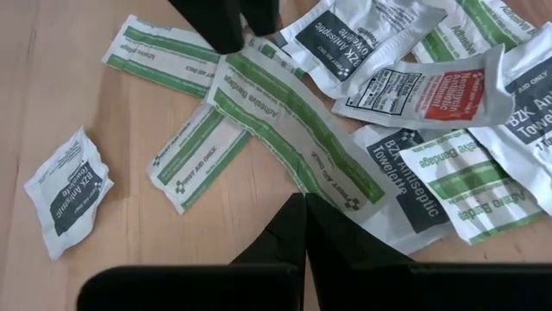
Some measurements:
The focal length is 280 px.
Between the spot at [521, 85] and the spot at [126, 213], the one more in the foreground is the spot at [521, 85].
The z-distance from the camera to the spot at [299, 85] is 122 mm.
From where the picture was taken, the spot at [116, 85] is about 158 mm away.
